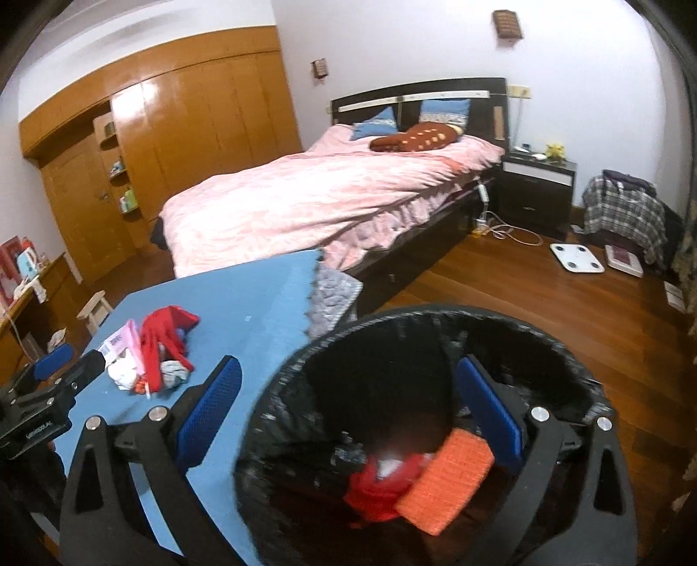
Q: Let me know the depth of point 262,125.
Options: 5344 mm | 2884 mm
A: 2884 mm
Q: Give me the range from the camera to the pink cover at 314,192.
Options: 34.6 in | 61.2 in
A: 34.6 in
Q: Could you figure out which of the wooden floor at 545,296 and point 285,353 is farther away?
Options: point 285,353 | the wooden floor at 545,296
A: the wooden floor at 545,296
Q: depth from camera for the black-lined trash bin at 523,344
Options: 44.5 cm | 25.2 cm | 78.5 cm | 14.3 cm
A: 25.2 cm
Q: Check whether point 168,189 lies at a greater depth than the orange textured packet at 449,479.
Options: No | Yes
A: Yes
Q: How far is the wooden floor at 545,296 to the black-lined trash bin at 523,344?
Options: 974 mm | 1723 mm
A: 974 mm
